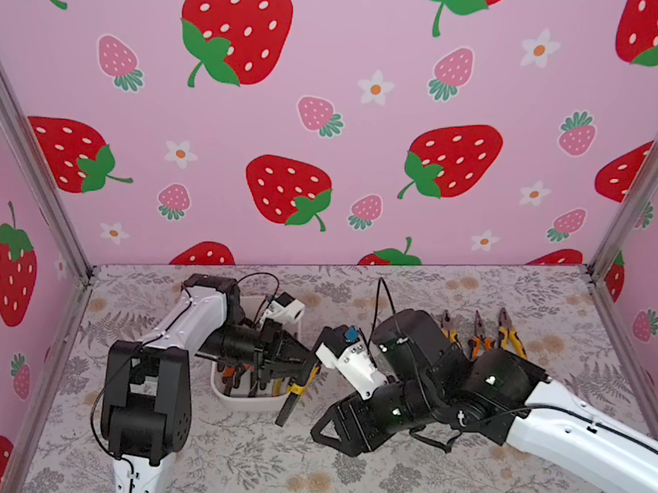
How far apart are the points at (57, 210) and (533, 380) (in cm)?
98.7
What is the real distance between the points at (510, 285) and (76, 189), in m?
0.948
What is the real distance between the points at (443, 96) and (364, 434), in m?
0.655
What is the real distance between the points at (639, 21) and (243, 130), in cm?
68.0
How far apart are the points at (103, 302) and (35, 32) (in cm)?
52.4
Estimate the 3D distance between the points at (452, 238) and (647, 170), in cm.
39.0
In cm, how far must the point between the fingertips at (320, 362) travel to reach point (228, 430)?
24.5
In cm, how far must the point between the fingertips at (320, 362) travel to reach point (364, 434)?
25.0
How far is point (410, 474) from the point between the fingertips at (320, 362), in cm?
26.1
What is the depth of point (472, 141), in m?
1.038
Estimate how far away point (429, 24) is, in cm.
88.1
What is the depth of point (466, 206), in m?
1.146
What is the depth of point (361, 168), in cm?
108.3
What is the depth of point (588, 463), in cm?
47.2
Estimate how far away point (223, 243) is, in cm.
122.5
